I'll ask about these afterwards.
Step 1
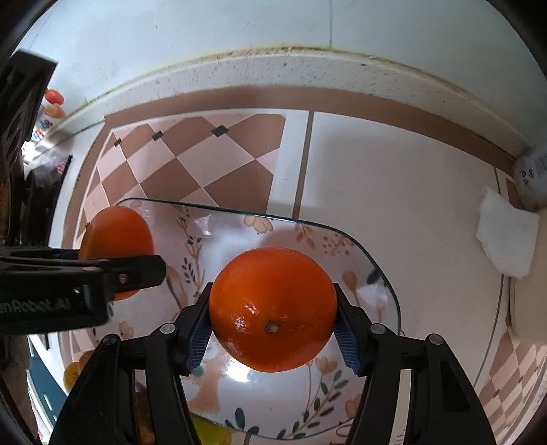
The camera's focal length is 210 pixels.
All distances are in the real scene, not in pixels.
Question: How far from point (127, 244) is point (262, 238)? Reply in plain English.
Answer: Roughly 0.085 m in a straight line.

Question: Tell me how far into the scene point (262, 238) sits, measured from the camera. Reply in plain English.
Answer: The depth is 0.135 m.

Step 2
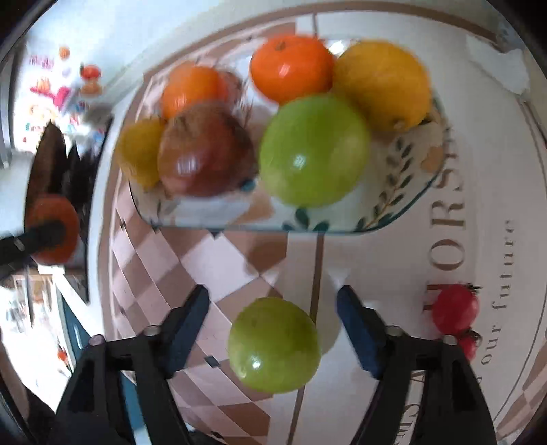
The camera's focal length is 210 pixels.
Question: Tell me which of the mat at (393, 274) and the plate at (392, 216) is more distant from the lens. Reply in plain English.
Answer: My answer is the mat.

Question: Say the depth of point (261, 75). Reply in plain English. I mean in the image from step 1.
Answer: Roughly 0.168 m from the viewpoint.

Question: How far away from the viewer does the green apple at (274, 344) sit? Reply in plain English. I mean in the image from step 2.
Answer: Maybe 0.088 m.

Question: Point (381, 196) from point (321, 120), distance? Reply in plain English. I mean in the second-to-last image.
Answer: Close to 0.085 m.

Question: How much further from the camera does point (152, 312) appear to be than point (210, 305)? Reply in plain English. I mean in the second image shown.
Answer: Looks like 0.031 m.

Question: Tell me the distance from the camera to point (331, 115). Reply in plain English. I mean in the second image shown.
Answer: Close to 0.079 m.

